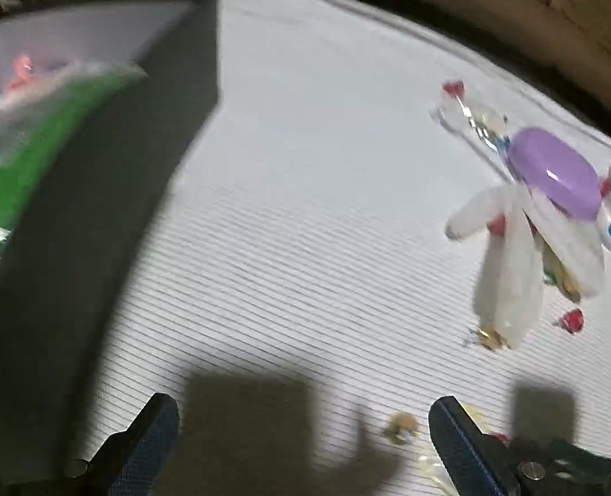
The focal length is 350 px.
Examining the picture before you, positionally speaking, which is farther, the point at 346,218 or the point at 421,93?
the point at 421,93

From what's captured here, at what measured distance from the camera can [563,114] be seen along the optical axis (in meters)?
0.388

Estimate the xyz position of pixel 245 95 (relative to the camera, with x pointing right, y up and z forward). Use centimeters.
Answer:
(-5.4, 14.2, 30.0)

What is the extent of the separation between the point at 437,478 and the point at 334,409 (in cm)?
8.9

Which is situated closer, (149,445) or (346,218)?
(149,445)

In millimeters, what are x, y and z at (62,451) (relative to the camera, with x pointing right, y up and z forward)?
(-150, -117, 148)

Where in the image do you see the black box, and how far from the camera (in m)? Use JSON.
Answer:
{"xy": [95, 193], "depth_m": 0.145}

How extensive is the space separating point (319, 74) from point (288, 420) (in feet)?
1.031

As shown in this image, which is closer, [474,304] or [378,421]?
[378,421]

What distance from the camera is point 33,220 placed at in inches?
3.90

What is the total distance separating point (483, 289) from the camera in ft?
0.823

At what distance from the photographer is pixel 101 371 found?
183 millimetres

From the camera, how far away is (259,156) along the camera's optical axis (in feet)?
0.887

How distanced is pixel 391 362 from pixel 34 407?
0.210 metres

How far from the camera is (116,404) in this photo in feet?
0.578

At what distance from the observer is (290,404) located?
19.4 cm

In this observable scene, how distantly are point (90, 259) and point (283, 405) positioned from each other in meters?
0.138

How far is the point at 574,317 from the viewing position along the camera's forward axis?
0.243 m
